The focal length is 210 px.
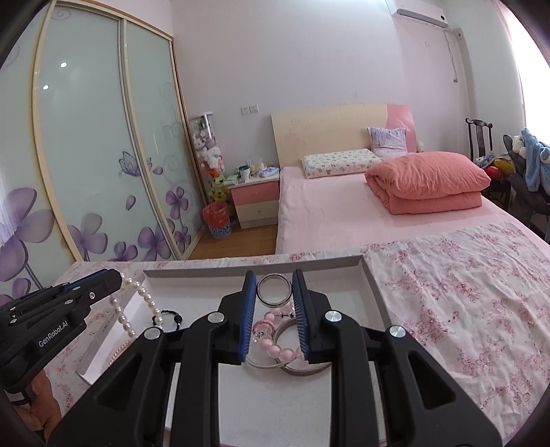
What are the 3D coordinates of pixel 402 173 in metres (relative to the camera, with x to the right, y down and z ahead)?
(0.623, -0.240, 0.878)

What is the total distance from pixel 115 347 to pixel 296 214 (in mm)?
1034

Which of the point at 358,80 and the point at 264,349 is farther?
the point at 358,80

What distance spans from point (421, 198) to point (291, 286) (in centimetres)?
102.6

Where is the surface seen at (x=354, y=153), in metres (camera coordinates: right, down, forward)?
(0.713, -0.627, 1.736)

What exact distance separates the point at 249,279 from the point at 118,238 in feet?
4.288

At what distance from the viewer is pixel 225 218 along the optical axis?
6.295ft

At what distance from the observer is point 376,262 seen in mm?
268

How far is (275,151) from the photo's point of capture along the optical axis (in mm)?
2035

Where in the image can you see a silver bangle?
(274, 291)

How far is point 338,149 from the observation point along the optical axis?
1.899m

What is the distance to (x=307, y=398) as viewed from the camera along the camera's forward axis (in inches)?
5.16

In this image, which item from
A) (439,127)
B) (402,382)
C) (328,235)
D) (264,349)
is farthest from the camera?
(439,127)

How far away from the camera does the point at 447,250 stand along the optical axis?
247 millimetres

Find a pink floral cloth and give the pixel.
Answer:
[463,292]

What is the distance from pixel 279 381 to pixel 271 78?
2189mm

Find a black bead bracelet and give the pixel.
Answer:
(168,317)

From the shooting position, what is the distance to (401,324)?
0.569 feet

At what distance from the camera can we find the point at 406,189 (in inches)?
33.14

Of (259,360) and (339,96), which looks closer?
(259,360)
